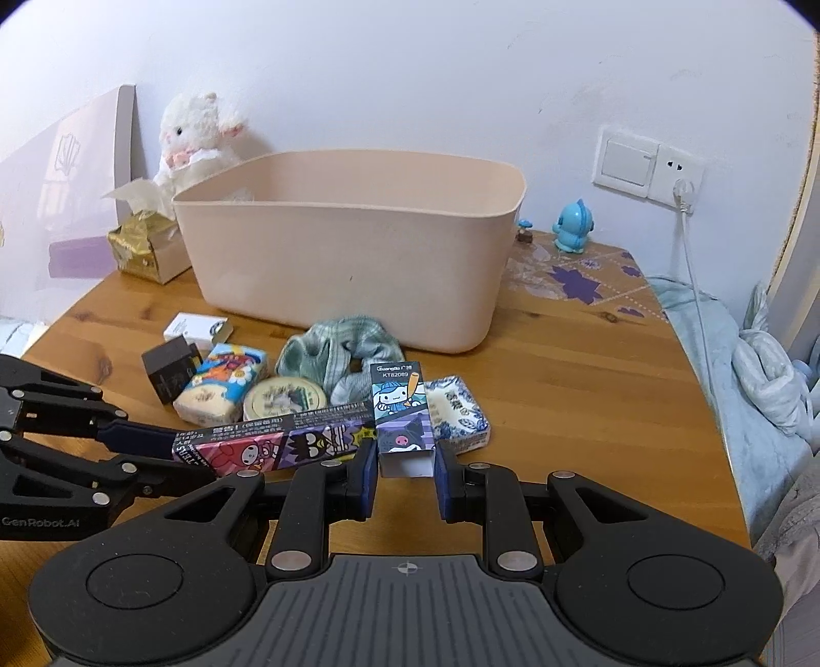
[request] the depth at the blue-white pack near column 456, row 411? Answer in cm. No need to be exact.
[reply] About 23 cm.
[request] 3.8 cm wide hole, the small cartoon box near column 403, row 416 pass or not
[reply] yes
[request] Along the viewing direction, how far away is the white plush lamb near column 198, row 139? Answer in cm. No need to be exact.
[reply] Looks like 41 cm.
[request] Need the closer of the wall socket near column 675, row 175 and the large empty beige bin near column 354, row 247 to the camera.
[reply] The large empty beige bin, by the look of it.
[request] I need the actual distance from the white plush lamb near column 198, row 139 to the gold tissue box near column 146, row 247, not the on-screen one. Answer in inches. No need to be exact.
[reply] 7 in
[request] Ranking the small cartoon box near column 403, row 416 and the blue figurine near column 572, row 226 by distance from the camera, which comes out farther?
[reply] The more distant is the blue figurine.
